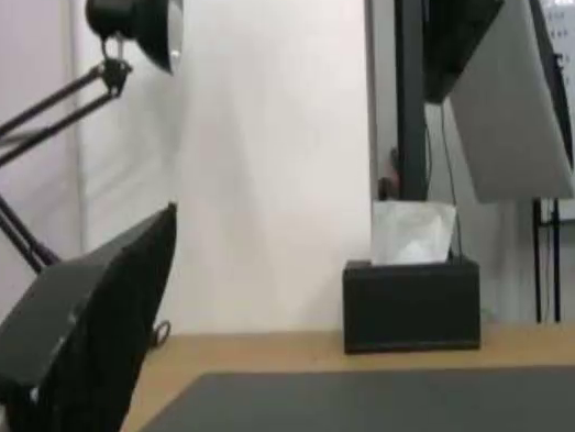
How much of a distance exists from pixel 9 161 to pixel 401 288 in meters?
0.602

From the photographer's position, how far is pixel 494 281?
2.843 m

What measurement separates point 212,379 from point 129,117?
465mm

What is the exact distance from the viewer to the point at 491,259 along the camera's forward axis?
284.8cm

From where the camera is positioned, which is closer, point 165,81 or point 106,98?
point 106,98

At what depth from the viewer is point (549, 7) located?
2.633 metres

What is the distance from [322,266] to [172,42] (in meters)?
0.369

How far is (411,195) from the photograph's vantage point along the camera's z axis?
1037 millimetres

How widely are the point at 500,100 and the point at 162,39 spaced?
143.8 cm

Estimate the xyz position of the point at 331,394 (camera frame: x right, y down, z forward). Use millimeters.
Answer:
(51, 156, 620)

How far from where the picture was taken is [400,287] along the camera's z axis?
76.7 centimetres

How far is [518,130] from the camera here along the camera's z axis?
1.860 meters

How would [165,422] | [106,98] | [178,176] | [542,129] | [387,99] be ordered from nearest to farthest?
[165,422] < [106,98] < [178,176] < [542,129] < [387,99]

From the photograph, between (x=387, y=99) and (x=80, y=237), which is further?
(x=387, y=99)

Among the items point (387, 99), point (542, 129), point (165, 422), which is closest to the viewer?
point (165, 422)

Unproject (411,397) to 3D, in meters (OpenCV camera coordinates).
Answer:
(0.140, 0.154, 0.591)

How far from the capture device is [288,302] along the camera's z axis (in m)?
0.954

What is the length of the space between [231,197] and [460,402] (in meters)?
0.534

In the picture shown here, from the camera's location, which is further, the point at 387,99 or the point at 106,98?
the point at 387,99

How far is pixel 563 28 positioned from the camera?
262.2 cm

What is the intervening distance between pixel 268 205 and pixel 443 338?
0.360 m

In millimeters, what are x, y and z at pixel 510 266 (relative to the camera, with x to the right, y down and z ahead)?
(1216, 207, 2827)

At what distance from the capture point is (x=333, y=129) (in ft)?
3.084
